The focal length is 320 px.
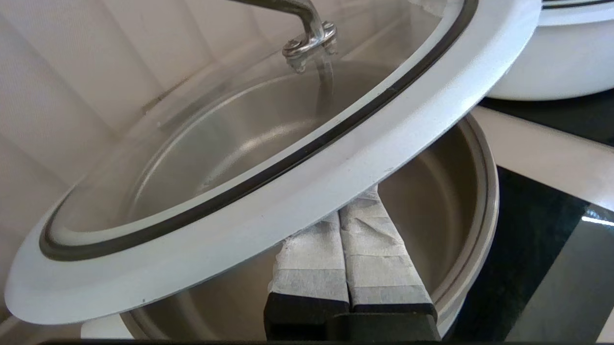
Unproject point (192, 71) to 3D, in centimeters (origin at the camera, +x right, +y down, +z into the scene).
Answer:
(-15.1, -13.3, 41.9)

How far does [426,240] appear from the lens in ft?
1.009

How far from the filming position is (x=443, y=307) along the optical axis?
0.560ft

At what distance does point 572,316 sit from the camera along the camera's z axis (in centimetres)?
26.0

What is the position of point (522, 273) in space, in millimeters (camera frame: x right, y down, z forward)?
(199, 93, 290)

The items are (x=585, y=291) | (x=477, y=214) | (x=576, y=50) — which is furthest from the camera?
(x=576, y=50)

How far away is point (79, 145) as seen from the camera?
0.370 metres

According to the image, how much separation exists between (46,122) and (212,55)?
0.204 metres

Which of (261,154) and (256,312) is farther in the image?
(261,154)

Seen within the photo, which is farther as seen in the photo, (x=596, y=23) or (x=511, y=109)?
(x=511, y=109)

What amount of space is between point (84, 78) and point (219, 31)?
16.7 centimetres

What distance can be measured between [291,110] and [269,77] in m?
0.048

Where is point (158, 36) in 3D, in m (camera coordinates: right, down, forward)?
(-0.173, -0.158, 0.370)

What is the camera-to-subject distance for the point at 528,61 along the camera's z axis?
362mm

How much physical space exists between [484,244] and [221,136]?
303 mm

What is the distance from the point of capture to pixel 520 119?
40.5 cm

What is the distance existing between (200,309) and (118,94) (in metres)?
0.265

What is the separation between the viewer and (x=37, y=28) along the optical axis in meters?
0.293

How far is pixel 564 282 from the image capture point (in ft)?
0.909

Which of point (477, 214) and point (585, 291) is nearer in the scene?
point (477, 214)

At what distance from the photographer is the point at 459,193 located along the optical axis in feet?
0.930

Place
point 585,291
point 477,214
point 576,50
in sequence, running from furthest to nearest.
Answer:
point 576,50
point 585,291
point 477,214

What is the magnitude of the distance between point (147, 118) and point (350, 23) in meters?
0.358
